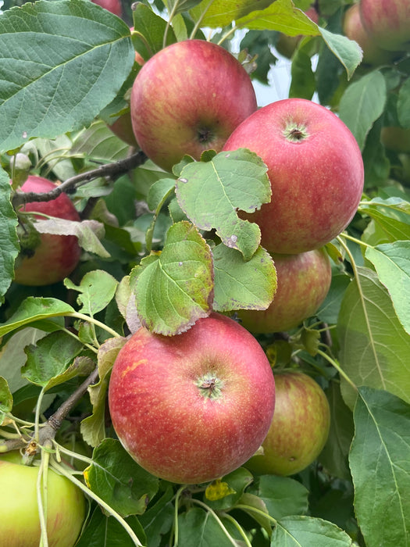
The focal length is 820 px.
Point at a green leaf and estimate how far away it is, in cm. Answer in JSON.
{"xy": [175, 282], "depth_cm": 39.7}
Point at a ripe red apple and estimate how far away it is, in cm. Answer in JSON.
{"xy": [193, 400], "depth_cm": 37.6}
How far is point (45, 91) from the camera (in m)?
0.47
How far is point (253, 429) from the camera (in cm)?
38.4
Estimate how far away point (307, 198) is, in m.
0.41
